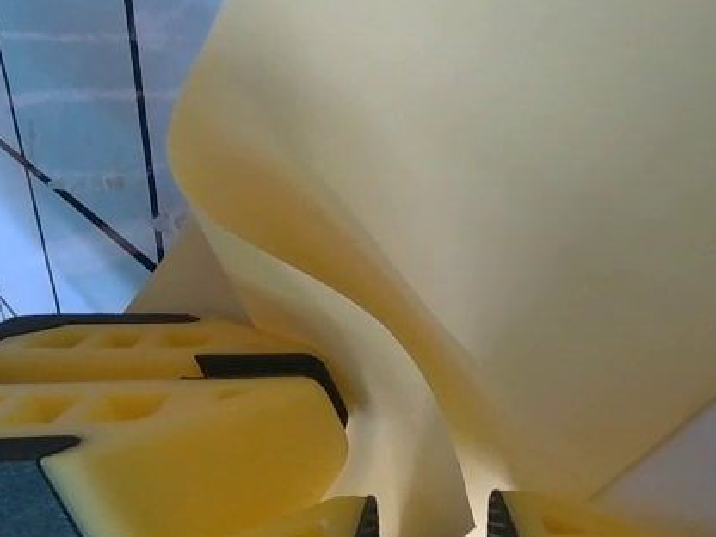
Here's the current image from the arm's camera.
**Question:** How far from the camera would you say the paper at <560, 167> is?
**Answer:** 3.0 in

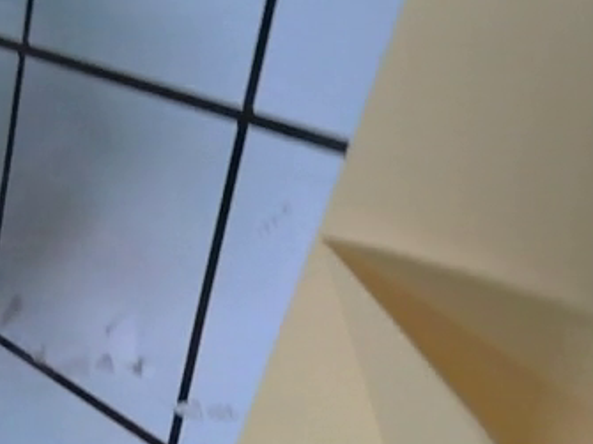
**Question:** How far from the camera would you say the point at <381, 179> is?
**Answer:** 6.5 in

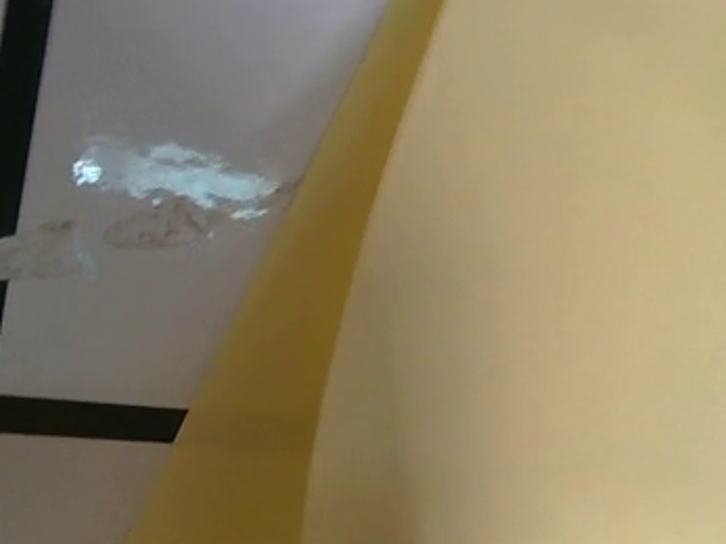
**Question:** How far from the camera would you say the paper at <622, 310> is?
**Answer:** 4.2 in

